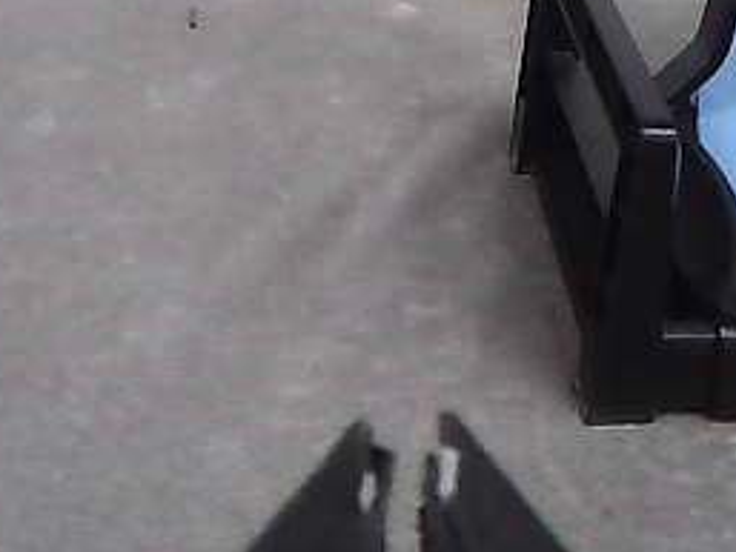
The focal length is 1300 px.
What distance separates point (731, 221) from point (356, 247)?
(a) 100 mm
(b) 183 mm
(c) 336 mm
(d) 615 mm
(a) 100 mm
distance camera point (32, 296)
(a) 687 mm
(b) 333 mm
(b) 333 mm
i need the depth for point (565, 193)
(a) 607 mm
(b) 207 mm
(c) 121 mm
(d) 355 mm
(d) 355 mm
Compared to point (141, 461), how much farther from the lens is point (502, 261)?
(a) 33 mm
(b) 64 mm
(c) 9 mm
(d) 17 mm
(b) 64 mm
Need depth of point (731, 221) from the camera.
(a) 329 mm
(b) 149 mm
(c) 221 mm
(a) 329 mm
